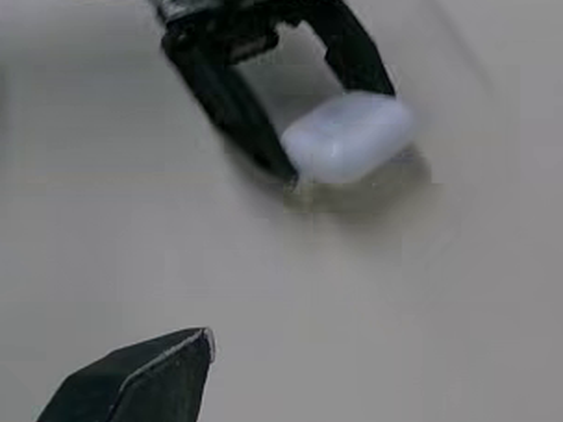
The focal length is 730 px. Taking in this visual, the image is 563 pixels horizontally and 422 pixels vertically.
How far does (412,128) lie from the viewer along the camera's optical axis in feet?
0.981

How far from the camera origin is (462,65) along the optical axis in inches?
14.08

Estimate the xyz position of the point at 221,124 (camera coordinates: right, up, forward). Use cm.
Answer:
(-2.3, 3.5, 30.8)

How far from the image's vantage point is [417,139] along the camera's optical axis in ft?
1.082

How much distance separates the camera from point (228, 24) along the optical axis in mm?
317

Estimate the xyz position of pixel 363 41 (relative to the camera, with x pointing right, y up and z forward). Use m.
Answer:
(0.037, 0.074, 0.322)

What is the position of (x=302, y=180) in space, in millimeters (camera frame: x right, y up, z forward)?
(9, 12, 304)

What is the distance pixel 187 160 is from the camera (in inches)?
13.70

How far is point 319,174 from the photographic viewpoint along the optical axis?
0.958 feet

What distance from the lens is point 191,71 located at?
31.5 centimetres

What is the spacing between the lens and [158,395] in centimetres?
8.4

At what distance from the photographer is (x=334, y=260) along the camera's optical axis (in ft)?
0.966
